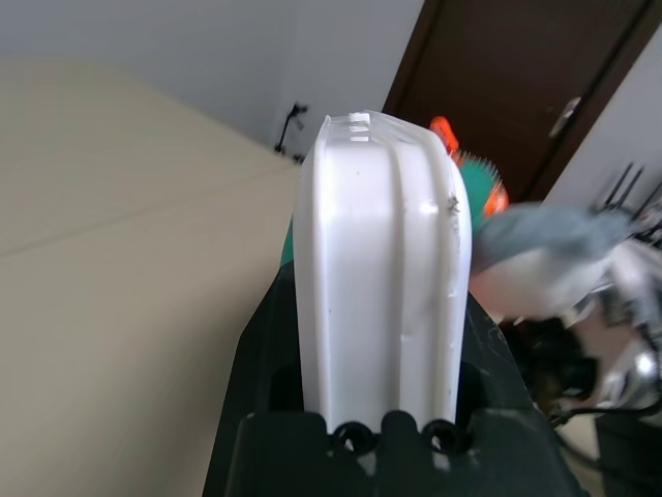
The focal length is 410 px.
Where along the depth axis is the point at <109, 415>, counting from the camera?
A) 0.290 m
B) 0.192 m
A
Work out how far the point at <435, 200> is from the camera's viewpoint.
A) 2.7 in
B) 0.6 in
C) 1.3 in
A
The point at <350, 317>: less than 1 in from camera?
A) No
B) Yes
A
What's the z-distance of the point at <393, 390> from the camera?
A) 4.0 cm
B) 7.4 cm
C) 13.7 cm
B
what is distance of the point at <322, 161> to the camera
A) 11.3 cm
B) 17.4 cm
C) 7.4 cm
C
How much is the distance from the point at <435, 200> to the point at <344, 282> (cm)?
2.1 cm
